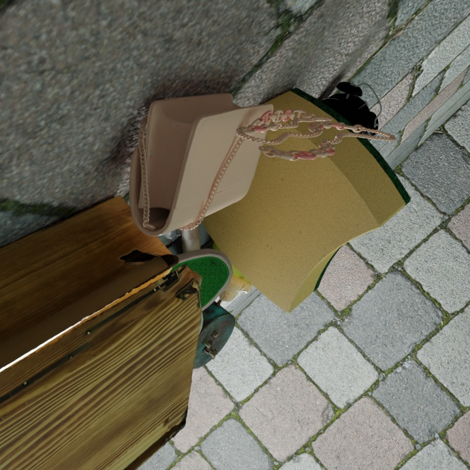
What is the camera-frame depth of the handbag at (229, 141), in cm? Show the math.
Opposite edges: (143, 232), (373, 129)
True span across the view ≈ 21.8 cm
Span in the image = √((373 − 143)² + (232 − 129)²) = 252 px
Focal length ≈ 600 px
Depth = focal length × true span / span in the image = 600 × 21.8 / 252 = 51.9 cm
